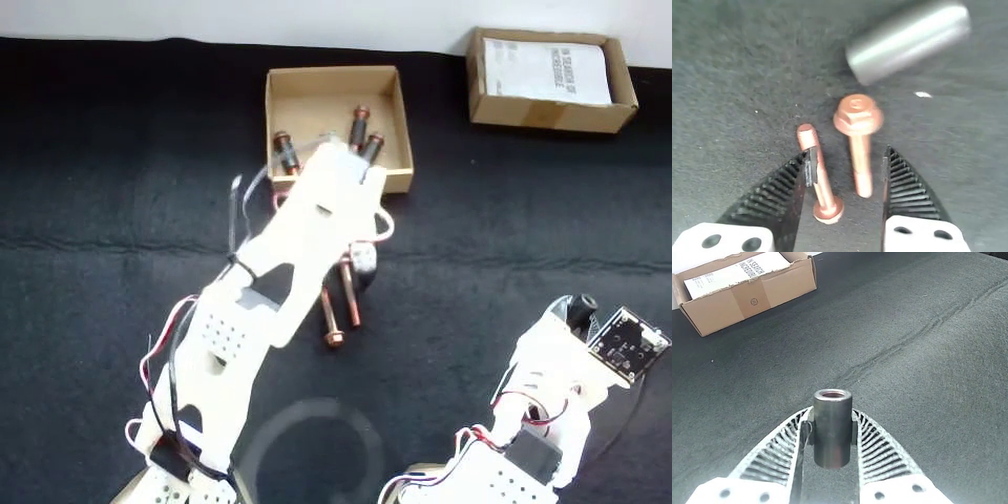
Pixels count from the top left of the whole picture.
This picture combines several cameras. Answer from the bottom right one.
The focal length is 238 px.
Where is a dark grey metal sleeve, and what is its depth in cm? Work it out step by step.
Pixel: (832, 433)
Opposite edges: (832, 389), (832, 468)
Size in the image = 468 - 389 = 79 px
Physical size: about 3.9 cm
Distance from the camera = focal length * physical size / size in the image = 238 * 3.9 / 79 = 11.7 cm
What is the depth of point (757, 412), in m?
0.239
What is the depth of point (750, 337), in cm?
31.9
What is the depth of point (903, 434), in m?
0.207
